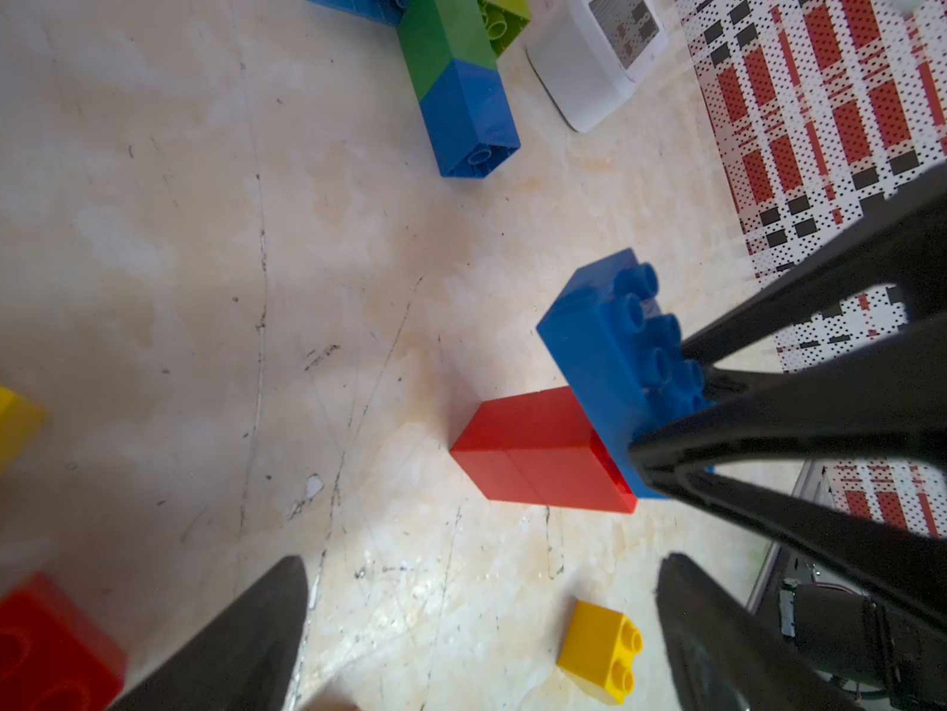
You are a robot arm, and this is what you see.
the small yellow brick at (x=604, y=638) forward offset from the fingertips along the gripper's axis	0.051 meters
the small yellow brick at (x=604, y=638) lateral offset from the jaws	0.059 meters right
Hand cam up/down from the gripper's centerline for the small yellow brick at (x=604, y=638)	down
